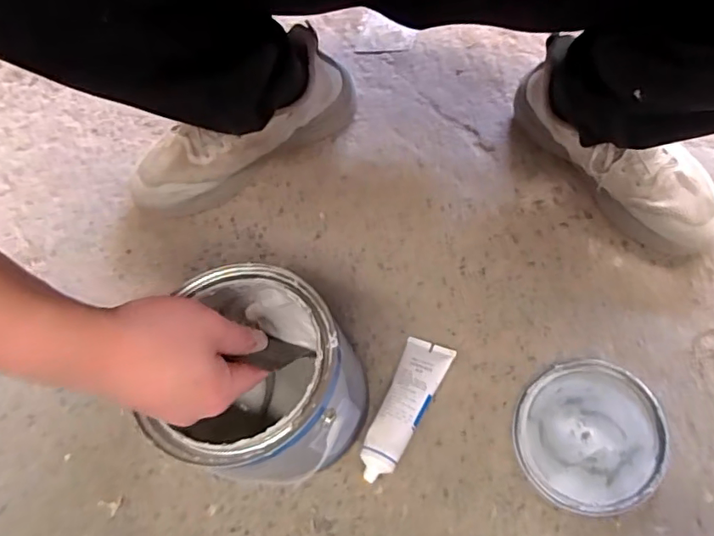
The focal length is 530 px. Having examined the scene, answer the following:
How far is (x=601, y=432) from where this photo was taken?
0.48 m

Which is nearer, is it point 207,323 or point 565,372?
point 207,323

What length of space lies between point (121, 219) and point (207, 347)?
15.64 inches

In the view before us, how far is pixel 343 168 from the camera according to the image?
669 mm

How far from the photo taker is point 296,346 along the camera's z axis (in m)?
0.44

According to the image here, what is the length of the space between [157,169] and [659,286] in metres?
0.58

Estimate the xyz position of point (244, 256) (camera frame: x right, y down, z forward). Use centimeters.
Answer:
(-12.5, -1.3, 64.1)

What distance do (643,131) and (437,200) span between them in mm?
247

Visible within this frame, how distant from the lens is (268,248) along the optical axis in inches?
25.17

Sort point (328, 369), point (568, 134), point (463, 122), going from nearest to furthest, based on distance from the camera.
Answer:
point (328, 369) < point (568, 134) < point (463, 122)

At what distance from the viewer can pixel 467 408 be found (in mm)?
520

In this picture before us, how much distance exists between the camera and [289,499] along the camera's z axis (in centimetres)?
51.5

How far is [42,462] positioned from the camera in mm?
570

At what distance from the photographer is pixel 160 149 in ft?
2.16

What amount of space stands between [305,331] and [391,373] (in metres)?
0.14

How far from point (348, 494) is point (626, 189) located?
42.1 centimetres

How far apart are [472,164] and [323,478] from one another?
15.43 inches

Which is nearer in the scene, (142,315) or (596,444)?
(142,315)

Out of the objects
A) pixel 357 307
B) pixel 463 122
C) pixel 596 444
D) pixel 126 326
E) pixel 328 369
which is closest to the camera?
pixel 126 326

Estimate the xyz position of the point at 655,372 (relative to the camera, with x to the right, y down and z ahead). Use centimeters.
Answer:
(30.5, 10.7, 49.7)

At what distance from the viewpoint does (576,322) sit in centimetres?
53.3

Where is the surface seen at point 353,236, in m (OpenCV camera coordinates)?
(-0.001, -0.037, 0.628)

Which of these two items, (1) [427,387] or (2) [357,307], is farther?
(2) [357,307]
